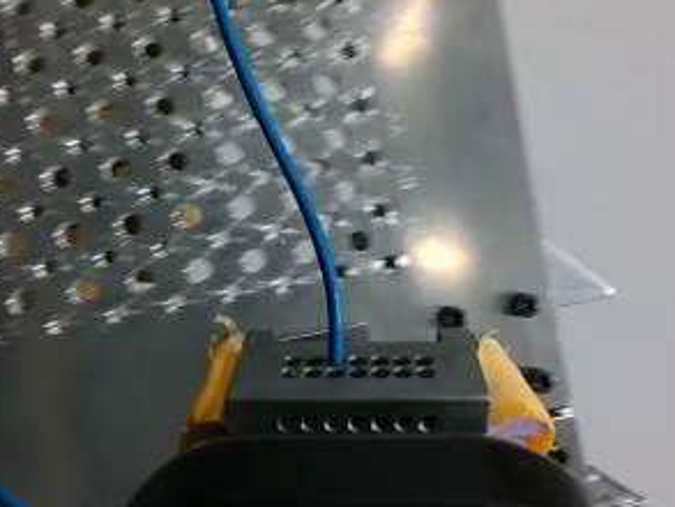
camera depth of point (613, 19) (centimeters): 29
more distant of point (577, 102) / point (19, 496): point (577, 102)
point (613, 19)–point (457, 270) distance (centimeters): 13
point (1, 150) depth (centimeters): 24
camera depth of point (457, 270) (centimeters): 26
point (482, 67) camera range (centimeters): 27
